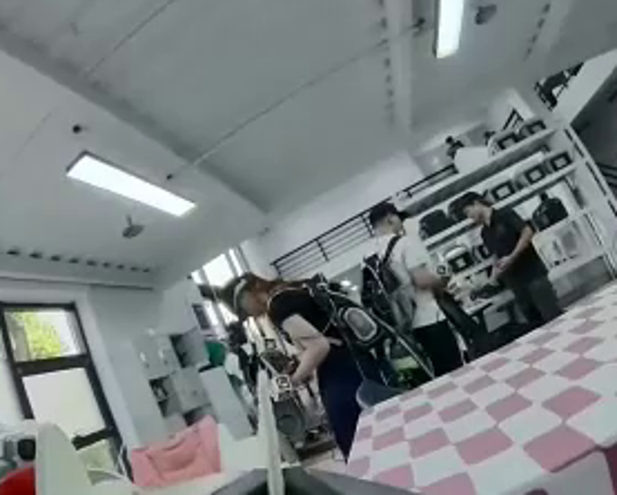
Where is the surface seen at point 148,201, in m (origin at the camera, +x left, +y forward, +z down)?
(1.236, 2.473, -0.384)

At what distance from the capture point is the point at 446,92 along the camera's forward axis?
3740 millimetres

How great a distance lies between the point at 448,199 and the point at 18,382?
4599 mm

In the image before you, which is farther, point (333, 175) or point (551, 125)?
point (333, 175)

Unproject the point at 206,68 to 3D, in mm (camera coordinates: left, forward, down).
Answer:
(671, 2158, -1240)

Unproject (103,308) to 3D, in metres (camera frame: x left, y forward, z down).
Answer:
(2.379, 3.451, 0.652)

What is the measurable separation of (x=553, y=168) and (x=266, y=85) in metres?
2.879

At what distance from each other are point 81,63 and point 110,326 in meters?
2.842

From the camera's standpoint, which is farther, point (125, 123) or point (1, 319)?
point (1, 319)

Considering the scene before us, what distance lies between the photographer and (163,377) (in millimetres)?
3207

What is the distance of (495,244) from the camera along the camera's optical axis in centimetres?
253.5

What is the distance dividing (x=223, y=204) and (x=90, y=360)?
7.790 feet

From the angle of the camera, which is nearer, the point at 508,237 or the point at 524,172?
the point at 508,237

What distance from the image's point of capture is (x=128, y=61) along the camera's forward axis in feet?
5.907

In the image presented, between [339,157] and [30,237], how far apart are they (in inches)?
136.10

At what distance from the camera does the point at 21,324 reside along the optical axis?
2.640m

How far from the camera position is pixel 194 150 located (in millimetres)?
2852

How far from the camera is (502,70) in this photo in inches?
147.54

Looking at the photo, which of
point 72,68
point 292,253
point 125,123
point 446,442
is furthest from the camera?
point 292,253

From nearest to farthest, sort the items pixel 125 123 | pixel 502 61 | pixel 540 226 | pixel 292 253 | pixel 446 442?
1. pixel 446 442
2. pixel 125 123
3. pixel 540 226
4. pixel 502 61
5. pixel 292 253

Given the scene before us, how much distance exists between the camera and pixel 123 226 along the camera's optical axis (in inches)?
126.88

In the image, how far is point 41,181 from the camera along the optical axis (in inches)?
84.34

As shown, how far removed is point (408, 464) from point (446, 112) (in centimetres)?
443.8
